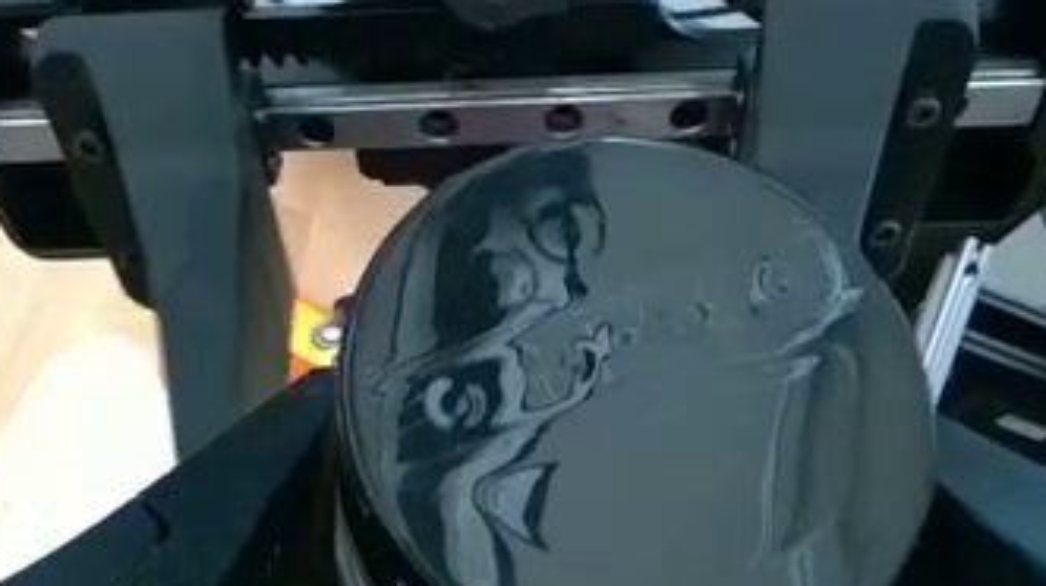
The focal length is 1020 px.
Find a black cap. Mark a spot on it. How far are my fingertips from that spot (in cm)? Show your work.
Where the fingertips would meet: at (562, 400), depth ≈ 11.0 cm
Black cap: at (637, 433), depth ≈ 7.1 cm
Ahead = object depth - fingertip depth = 7.1 - 11.0 = -3.9 cm
Right of the fingertips ≈ 0.2 cm
Down from the fingertips ≈ -0.4 cm
Straight-line distance = √(ahead² + right² + down²) = √((-3.9)² + 0.2² + (-0.4)²) = 3.9 cm
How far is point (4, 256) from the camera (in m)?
0.453
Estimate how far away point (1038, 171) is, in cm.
17.1
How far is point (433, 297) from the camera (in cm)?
7.5
